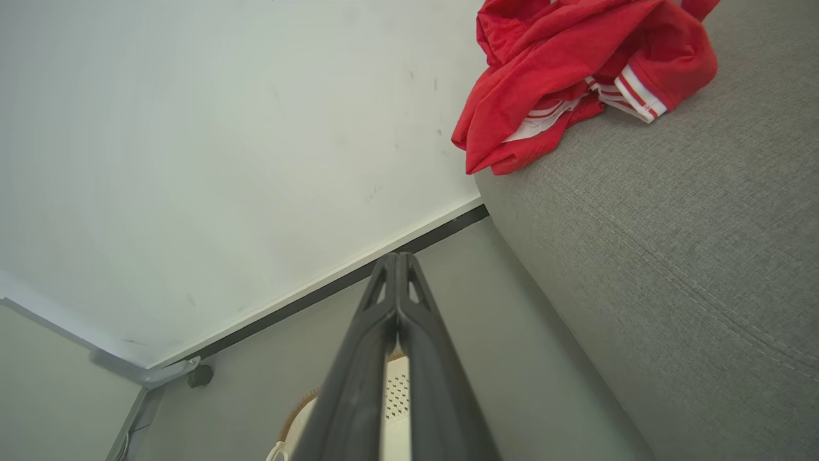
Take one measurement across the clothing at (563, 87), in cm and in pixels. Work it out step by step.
Real span ≈ 19.9 cm
Endpoints: (473, 87), (703, 87)
Span in the image = 703 − 473 = 230 px
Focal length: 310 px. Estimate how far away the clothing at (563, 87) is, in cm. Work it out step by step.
Distance from the camera = focal length × real span ÷ span in the image = 310 × 19.9 ÷ 230 = 26.8 cm
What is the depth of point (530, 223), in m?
0.353
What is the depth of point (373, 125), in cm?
61.2
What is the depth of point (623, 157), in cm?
24.9
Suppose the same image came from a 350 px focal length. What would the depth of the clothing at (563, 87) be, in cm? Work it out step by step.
Distance from the camera = focal length × real span ÷ span in the image = 350 × 19.9 ÷ 230 = 30.3 cm
